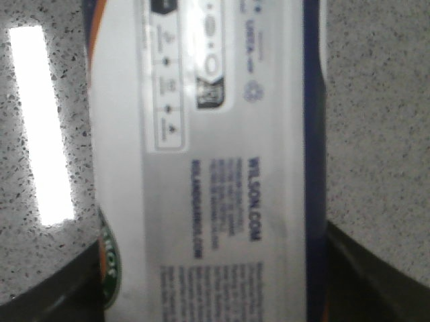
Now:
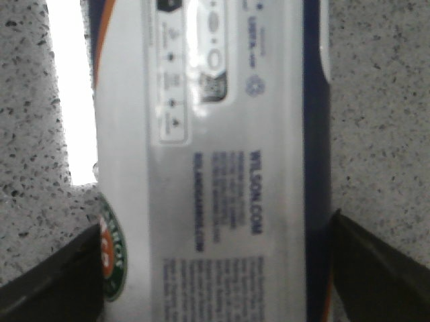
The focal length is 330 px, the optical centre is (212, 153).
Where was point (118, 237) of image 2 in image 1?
moved
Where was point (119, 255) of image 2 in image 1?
moved
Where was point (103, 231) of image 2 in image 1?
on the gripper
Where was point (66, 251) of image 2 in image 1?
on the gripper
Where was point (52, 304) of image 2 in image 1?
on the gripper
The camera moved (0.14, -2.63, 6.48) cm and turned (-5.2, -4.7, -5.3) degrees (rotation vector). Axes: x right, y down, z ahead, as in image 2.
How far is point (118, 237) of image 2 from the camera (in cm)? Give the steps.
Match in image 1: it moved, so can't triangulate
Depth ~ 7.8 cm
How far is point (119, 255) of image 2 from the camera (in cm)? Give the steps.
Match in image 1: it moved, so can't triangulate
Depth ~ 7.9 cm
